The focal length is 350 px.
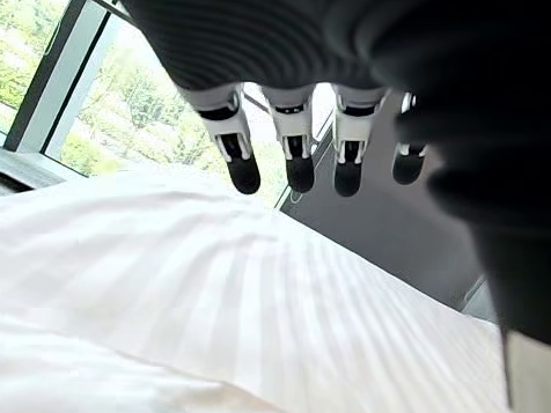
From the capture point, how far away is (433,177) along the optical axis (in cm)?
6.5

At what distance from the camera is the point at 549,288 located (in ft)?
0.168

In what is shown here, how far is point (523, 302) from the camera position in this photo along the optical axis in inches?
2.17

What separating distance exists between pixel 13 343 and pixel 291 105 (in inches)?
6.69

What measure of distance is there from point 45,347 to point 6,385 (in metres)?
0.028

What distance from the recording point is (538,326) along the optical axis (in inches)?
2.14

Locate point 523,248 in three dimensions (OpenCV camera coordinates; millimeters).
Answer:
(39, 7, 52)

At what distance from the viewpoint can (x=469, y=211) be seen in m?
0.056

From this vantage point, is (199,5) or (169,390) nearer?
(199,5)

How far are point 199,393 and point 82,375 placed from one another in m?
0.056

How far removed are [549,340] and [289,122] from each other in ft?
0.407

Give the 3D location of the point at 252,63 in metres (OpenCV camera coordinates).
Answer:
(-0.005, -0.033, 0.083)

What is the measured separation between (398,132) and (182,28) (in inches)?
1.94

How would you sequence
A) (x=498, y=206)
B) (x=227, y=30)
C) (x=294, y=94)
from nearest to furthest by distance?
(x=498, y=206) → (x=227, y=30) → (x=294, y=94)

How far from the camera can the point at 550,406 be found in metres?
0.056

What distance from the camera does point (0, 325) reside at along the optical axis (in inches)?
7.16

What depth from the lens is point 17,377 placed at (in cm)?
15.9

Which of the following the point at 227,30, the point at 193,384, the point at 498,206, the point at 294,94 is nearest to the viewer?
the point at 498,206

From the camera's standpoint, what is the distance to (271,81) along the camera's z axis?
0.088m

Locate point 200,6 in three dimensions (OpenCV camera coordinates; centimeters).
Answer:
(-1.4, -3.8, 7.2)

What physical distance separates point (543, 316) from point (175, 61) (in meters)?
0.091

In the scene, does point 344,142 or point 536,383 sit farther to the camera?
point 344,142

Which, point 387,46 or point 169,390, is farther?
point 169,390
